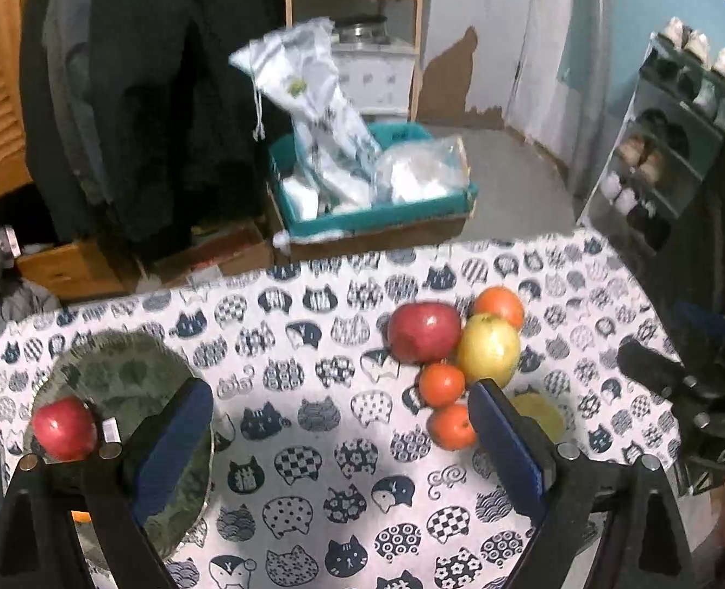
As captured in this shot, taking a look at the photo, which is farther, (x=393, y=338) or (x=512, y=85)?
(x=512, y=85)

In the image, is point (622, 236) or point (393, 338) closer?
point (393, 338)

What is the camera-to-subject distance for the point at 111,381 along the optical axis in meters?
0.293

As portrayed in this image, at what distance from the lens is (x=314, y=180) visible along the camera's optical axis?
559mm

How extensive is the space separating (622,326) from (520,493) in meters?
0.470

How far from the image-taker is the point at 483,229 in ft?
3.607

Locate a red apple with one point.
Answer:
(65, 428)

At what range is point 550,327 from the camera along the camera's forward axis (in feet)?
1.304

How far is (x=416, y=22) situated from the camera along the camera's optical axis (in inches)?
22.03

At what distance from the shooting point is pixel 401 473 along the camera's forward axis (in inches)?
10.80

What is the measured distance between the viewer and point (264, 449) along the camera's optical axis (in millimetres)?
259

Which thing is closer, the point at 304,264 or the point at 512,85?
the point at 304,264

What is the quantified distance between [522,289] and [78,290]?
1037 millimetres

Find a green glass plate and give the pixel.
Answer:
[123,382]

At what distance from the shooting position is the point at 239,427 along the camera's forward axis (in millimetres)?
272

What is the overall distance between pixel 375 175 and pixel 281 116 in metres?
0.249

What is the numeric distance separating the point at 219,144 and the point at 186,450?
580 millimetres

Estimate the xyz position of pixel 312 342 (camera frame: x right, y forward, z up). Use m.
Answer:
(-0.052, 0.343, -0.050)

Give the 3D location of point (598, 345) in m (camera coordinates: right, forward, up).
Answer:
(0.331, 0.378, -0.073)
